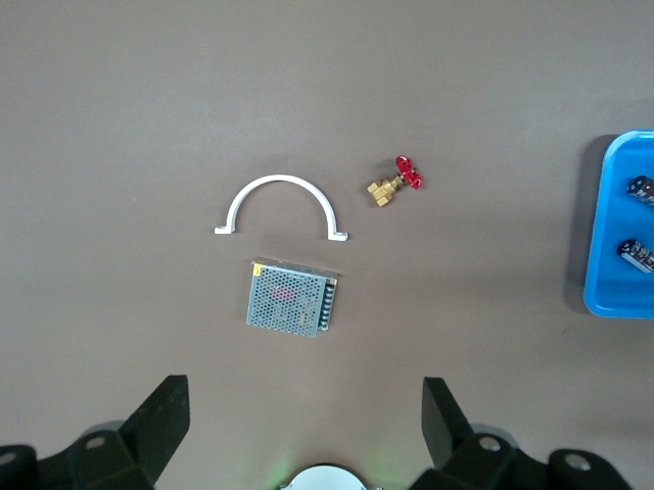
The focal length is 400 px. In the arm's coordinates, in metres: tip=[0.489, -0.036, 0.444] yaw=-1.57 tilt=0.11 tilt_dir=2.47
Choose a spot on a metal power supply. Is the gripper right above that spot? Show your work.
Metal power supply: pixel (291, 298)
Where the gripper would land: (343, 240)
Offset right in the picture ≈ -0.079 m
Offset up in the picture ≈ -0.086 m
Picture right, in the arm's axes = (cos(yaw), sin(yaw)) = (cos(-1.57), sin(-1.57)) = (0.001, -1.000)
Picture up, in the arm's axes = (-sin(yaw), cos(yaw)) = (1.000, 0.001)
Move = offset right × picture right + offset up × picture up = -0.079 × (0.001, -1.000) + (-0.086) × (1.000, 0.001) = (-0.086, 0.079) m
New position = tip + move = (0.489, -0.036) + (-0.086, 0.079) = (0.403, 0.043) m
Distance to move = √((-0.086)² + 0.079²) = 0.117 m
Lined up (within 0.02 m)? 0.117 ≥ 0.02, so no
